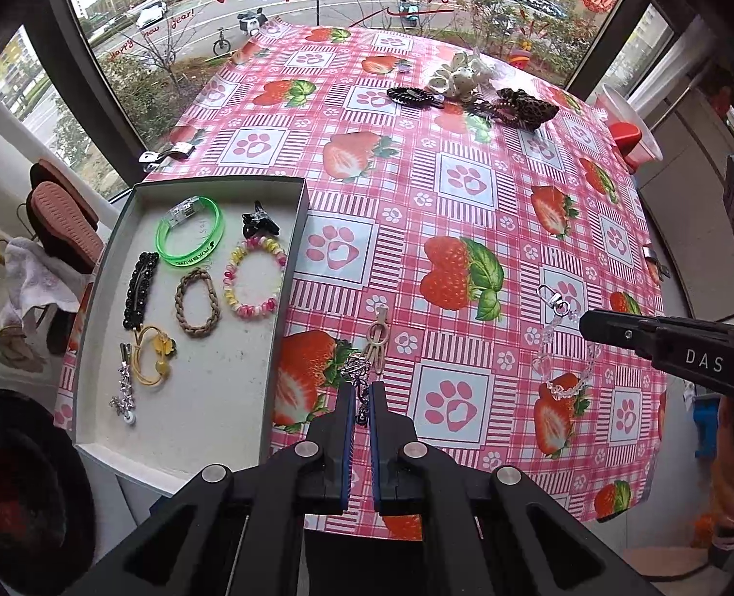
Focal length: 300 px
Operator: Give an estimate of the distance between the spot at x=432, y=270 and the spot at x=224, y=271.
a: 196 millimetres
b: 105 millimetres
Robot: a
Operator: Give an estimate of the distance between the spot at x=367, y=501 and the spot at x=322, y=303.
a: 178 millimetres
b: 98 millimetres
c: 324 millimetres
d: 590 millimetres
Robot: a
Operator: Give an estimate of the distance between the spot at x=570, y=144 and the spot at x=317, y=413.
a: 556 millimetres
b: 856 millimetres
Robot: a
Operator: Depth-wise, how much farther is the spot at x=570, y=144 than the spot at x=224, y=271?
a: 373 millimetres
b: 70 millimetres
c: 214 millimetres
d: 123 millimetres
Robot: d
Operator: Determine whether the spot at x=432, y=270 is positioned farther from the camera than the spot at x=317, y=413.
a: Yes
b: No
Robot: a
Operator: Check: the spot at x=322, y=303 nearer than 200 millimetres to camera?
a: Yes
b: No
Robot: b
